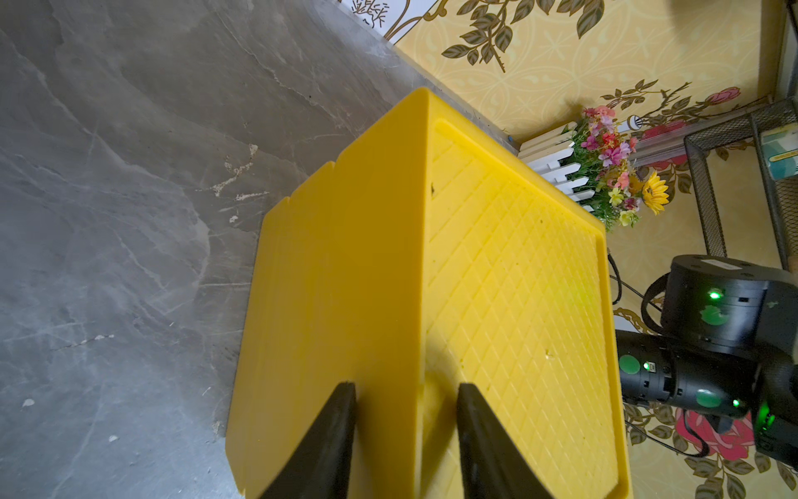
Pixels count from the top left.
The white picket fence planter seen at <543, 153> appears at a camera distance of fifty-seven centimetres.
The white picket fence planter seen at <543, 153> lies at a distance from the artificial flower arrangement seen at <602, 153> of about ten centimetres.
